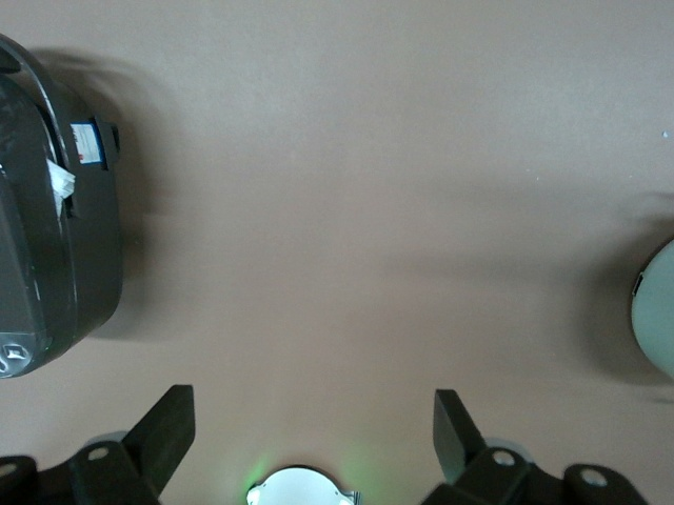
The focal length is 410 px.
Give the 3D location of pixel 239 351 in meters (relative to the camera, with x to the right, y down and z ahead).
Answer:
(-0.159, 0.150, 0.645)

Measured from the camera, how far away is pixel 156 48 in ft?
1.718

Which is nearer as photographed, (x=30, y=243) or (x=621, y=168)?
(x=30, y=243)

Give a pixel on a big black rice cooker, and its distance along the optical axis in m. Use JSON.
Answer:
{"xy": [52, 241], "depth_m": 0.441}

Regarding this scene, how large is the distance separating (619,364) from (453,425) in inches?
24.83

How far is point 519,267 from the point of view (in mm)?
577

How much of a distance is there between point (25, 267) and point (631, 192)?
2.398 feet

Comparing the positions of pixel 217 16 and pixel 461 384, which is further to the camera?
pixel 461 384

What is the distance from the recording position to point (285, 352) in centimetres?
64.0

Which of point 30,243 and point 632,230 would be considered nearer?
point 30,243

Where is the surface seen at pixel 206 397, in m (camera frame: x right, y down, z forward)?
(-0.221, 0.233, 0.674)

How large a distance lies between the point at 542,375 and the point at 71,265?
663mm

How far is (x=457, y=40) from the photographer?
500mm

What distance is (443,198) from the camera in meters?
0.556

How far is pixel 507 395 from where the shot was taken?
0.636 metres

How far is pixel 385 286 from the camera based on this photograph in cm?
59.8

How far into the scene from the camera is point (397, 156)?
1.786 ft

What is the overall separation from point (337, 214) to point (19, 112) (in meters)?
0.373
